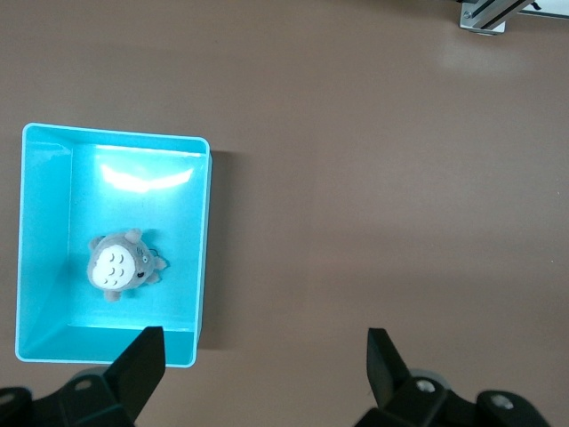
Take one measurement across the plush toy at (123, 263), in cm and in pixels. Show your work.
Real span: about 8.7 cm
Endpoints: (110, 234), (135, 287)
Span in pixels = sqrt((135 - 110)^2 + (287 - 234)^2) = 59 px
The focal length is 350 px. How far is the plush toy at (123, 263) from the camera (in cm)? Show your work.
Depth = focal length * real span / span in pixels = 350 * 8.7 / 59 = 51.6 cm
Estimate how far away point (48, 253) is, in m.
0.509
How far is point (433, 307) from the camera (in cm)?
61.3
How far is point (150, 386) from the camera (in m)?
0.137
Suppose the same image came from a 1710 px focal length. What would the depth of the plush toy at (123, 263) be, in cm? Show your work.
Depth = focal length * real span / span in pixels = 1710 * 8.7 / 59 = 252.2 cm
